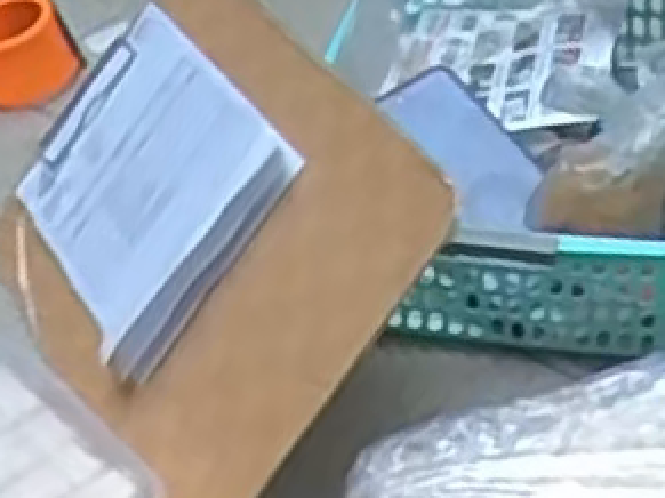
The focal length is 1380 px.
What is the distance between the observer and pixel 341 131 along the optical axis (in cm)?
72.5

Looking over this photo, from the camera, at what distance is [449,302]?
0.764 m

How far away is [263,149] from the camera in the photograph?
28.76 inches

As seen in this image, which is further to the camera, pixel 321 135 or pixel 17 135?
pixel 17 135

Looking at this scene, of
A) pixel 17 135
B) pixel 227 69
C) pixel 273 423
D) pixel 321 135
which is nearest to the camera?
pixel 273 423

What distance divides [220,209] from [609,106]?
20.9cm

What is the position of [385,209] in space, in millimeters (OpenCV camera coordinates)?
(26, -20, 682)

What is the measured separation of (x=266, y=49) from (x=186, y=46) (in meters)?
0.075

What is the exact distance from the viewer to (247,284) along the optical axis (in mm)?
735

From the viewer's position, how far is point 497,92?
2.848 feet

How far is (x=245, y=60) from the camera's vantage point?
80.3 cm

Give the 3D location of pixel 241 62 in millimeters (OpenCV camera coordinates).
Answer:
(-54, -109, 807)

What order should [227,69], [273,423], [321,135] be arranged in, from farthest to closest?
[227,69] → [321,135] → [273,423]

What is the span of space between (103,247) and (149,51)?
0.131 meters

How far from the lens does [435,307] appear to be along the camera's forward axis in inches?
30.40

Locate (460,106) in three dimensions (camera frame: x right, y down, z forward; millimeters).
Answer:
(78, -87, 840)

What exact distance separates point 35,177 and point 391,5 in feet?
0.840

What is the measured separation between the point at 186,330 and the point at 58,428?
0.081m

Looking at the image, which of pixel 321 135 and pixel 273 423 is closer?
pixel 273 423

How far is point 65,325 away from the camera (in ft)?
2.713

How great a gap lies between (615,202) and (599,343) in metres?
0.081

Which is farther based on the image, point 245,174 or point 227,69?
point 227,69

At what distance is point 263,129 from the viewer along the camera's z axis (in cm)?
75.7
